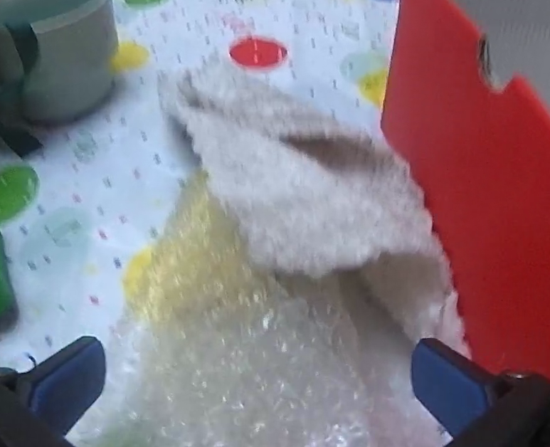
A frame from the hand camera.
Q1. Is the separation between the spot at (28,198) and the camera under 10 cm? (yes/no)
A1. No.

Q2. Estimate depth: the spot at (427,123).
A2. 23.8 cm.

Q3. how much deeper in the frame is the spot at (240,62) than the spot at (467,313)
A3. 15.5 cm.

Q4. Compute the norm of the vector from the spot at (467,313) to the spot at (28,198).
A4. 22.7 cm.

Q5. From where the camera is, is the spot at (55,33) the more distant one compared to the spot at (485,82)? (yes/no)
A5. Yes.

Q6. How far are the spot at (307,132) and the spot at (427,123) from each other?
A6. 5.7 cm.

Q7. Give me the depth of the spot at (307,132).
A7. 24.5 cm.

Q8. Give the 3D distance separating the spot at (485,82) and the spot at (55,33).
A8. 22.1 cm.

